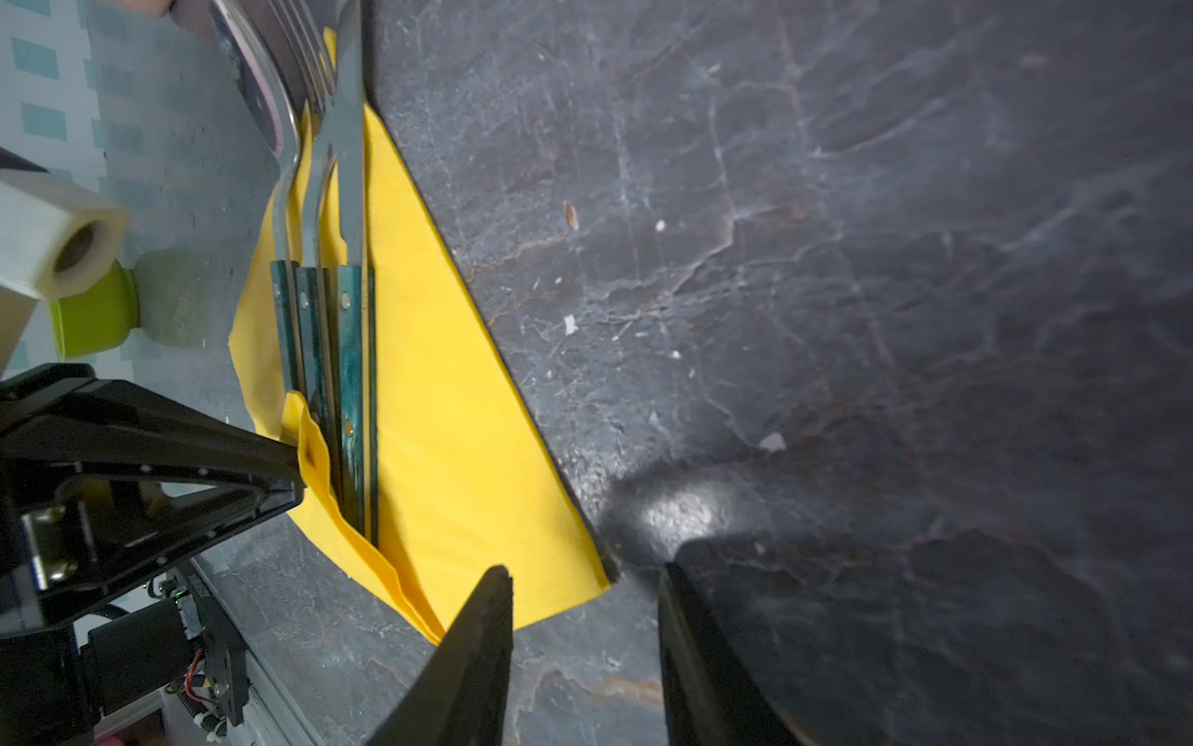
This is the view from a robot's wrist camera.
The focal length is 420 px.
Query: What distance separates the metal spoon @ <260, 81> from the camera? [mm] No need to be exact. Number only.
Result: 165
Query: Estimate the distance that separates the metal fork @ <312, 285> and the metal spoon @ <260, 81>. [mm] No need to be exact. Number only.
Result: 79
